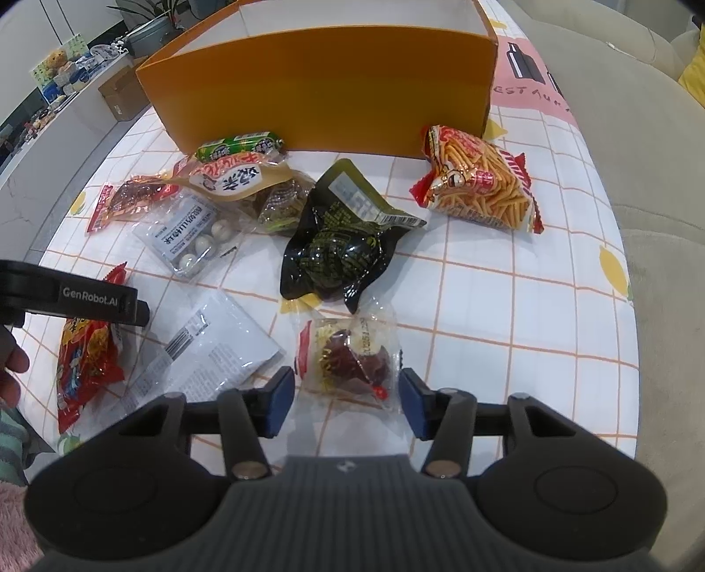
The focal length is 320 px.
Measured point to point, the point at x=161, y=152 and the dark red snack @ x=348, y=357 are 32.6 centimetres apart.
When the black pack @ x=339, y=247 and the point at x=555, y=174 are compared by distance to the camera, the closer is the black pack @ x=339, y=247.
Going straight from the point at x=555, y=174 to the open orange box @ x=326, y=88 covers 20.3 centimetres.
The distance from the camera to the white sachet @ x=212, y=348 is 19.3 centimetres.
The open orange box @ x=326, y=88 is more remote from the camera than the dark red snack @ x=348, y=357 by 6.4 centimetres.
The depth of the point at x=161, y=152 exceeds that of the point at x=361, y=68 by 12.1 centimetres.
